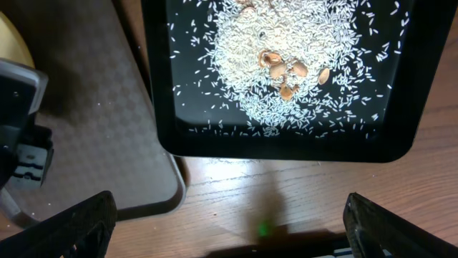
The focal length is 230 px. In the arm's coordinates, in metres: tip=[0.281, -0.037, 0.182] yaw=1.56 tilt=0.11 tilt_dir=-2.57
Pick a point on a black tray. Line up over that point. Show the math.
Black tray: at (408, 72)
Where the gripper would land: (237, 103)
Gap right in the picture: about 0.178 m
Gap up in the picture: about 0.040 m
Picture right, in the arm's axes = (cos(yaw), sin(yaw)) = (cos(1.56), sin(1.56)) = (0.011, 1.000)
Picture up, in the arm's axes = (-sin(yaw), cos(yaw)) = (-1.000, 0.011)
Move = gap right * picture right + gap up * picture up = 0.178 * (0.011, 1.000) + 0.040 * (-1.000, 0.011) = (-0.038, 0.178) m
Target = tip + move = (0.281, -0.037) + (-0.038, 0.178) = (0.243, 0.141) m
Distance to move = sqrt((-0.038)^2 + 0.178^2) = 0.182 m
Lined up already (within 0.02 m)? 0.182 >= 0.02, so no
